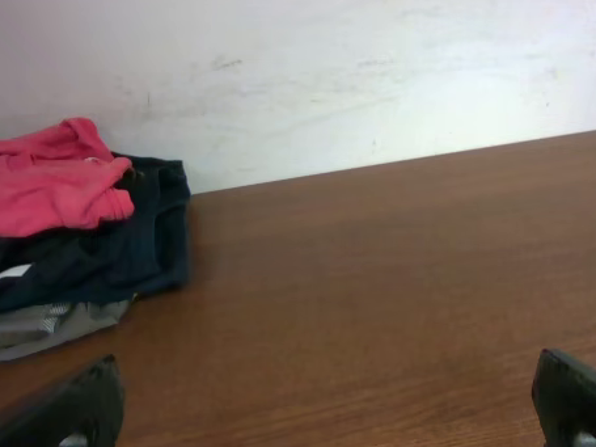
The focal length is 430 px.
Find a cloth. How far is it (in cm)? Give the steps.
Location: (17, 333)
Opposite edges: (13, 312), (24, 355)
Apparent span = √((24 − 13)² + (355 − 312)²) = 44 px
Real span ≈ 3.9 cm
Depth = focal length × real span ÷ apparent span = 430 × 3.9 ÷ 44 = 38.1 cm
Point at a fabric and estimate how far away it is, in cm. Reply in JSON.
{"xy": [122, 260], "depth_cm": 37.6}
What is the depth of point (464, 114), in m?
0.619
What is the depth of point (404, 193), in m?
0.548
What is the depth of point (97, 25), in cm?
50.5
